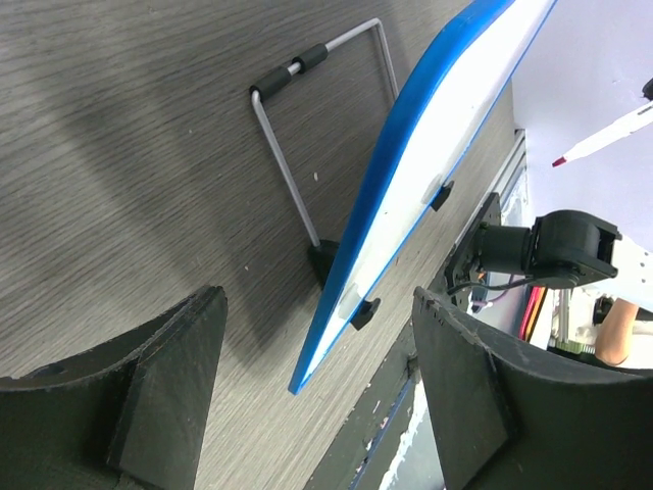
1. A person stands in front of the camera, facing it. Which of their hands, right or left, is nearer to the marker near [617, 132]?
A) right B) left
B) left
2. For the marker near [617, 132] to come late in a sideways sweep across the picture, which side should the sweep start on, left or right?
A) right B) left
B) left
